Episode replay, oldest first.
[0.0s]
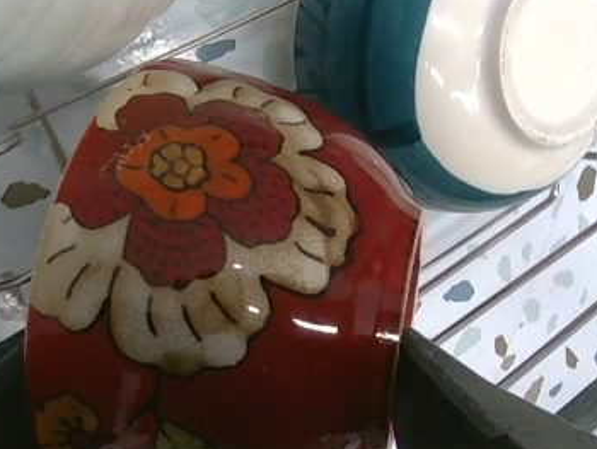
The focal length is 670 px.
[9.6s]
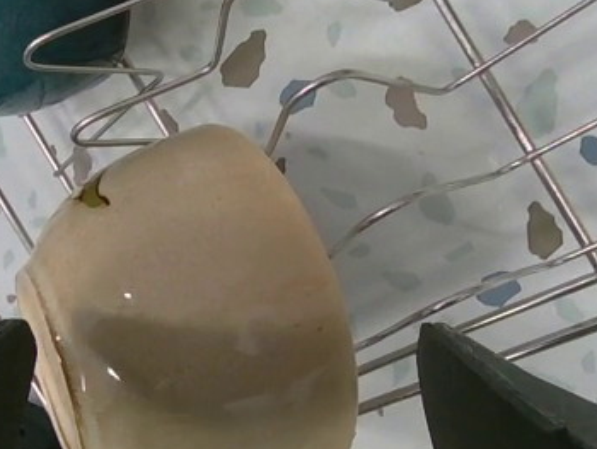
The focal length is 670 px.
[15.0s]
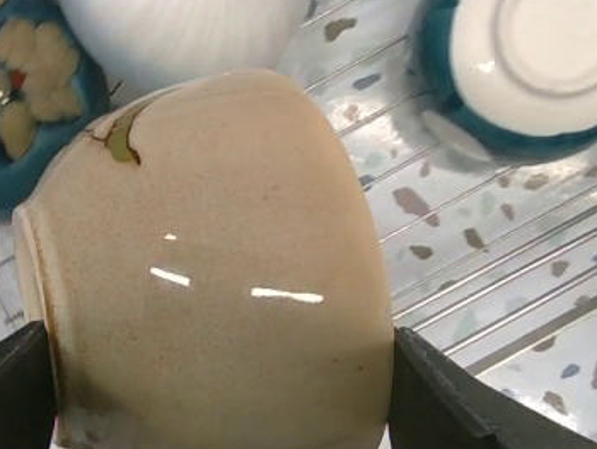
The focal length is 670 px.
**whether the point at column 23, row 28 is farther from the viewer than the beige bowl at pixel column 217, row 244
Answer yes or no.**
Yes

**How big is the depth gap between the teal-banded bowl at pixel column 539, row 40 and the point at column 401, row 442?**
Approximately 16.1 cm

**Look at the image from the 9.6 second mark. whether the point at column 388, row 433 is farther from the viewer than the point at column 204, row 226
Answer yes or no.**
Yes

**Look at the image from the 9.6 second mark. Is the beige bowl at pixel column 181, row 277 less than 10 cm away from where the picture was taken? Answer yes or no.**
No

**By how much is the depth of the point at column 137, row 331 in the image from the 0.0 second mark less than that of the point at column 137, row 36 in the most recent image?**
16.7 cm

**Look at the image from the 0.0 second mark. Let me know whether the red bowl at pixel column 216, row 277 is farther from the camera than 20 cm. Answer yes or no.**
No

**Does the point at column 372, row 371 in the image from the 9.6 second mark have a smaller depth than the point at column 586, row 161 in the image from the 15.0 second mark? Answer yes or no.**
Yes

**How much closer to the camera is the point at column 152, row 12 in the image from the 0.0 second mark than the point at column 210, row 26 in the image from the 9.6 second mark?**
11.9 cm

